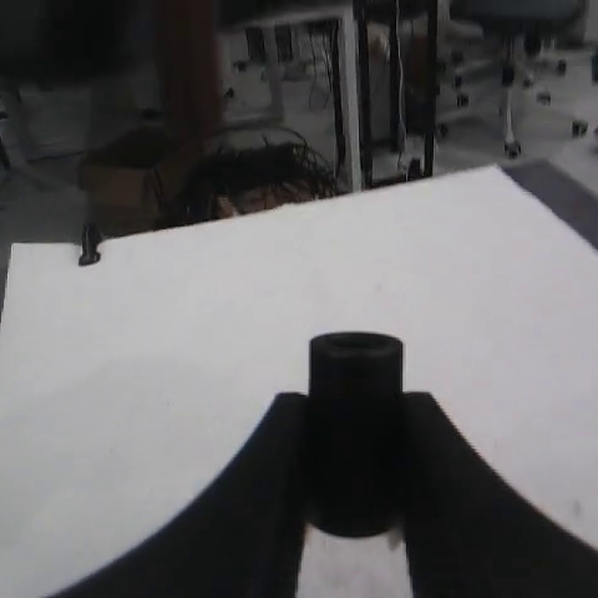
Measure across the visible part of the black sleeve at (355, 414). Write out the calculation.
True size ≈ 3.6 cm
Opposite edges: (355, 332), (355, 537)
Size in the image = 537 − 332 = 205 px
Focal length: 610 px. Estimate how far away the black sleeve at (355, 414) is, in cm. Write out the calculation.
Depth = focal length × true size ÷ size in the image = 610 × 3.6 ÷ 205 = 10.7 cm
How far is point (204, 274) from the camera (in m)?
0.655
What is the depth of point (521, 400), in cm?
48.7
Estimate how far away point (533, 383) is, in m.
0.501
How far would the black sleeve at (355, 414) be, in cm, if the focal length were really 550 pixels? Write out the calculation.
Depth = focal length × true size ÷ size in the image = 550 × 3.6 ÷ 205 = 9.7 cm
